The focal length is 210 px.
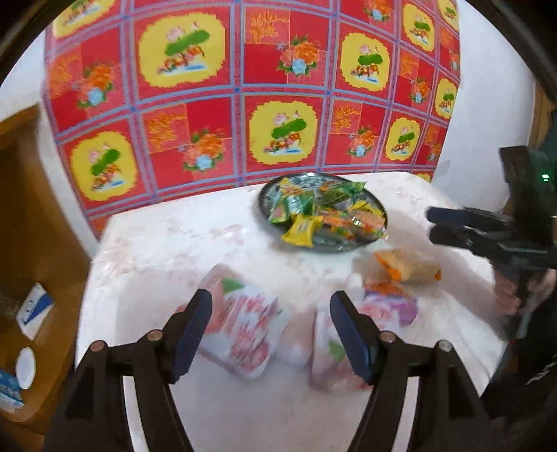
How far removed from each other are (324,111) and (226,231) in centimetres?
24.8

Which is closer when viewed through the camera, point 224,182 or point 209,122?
point 209,122

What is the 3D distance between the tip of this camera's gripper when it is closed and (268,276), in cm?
7.5

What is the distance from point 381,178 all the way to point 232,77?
0.33 metres

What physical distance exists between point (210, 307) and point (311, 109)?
0.32 m

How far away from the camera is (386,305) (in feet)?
0.53

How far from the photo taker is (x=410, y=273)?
0.556 ft

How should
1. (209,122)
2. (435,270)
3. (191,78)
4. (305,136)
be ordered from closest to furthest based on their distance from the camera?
(435,270) → (191,78) → (209,122) → (305,136)

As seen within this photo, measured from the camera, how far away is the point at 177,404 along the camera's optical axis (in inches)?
4.37

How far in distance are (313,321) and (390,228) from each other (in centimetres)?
18.3

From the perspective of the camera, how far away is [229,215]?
0.908 feet

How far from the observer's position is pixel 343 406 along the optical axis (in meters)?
0.11

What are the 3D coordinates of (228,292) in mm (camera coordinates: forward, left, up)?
(147, 30, -40)

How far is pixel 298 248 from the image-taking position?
234 mm

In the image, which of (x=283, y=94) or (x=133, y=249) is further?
(x=283, y=94)

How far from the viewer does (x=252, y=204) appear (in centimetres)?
29.5

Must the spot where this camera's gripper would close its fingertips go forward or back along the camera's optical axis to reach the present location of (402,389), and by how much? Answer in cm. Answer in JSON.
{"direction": "back", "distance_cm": 8.7}

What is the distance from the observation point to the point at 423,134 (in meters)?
0.37

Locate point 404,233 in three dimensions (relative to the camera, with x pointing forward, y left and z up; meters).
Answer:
(0.259, -0.191, 0.005)

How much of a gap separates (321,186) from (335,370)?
266 mm

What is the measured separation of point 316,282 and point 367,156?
0.32 metres

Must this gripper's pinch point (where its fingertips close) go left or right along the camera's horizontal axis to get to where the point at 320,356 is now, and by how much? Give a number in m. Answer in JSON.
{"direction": "right", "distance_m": 0.039}

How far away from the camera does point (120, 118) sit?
0.674 feet

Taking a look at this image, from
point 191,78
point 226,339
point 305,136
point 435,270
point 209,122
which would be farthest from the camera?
point 305,136

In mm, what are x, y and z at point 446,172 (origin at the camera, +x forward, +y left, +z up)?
(508, -591, 215)

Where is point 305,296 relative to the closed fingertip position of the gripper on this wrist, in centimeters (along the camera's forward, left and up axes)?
(5.9, -3.3, -2.1)

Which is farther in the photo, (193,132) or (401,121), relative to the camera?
(401,121)
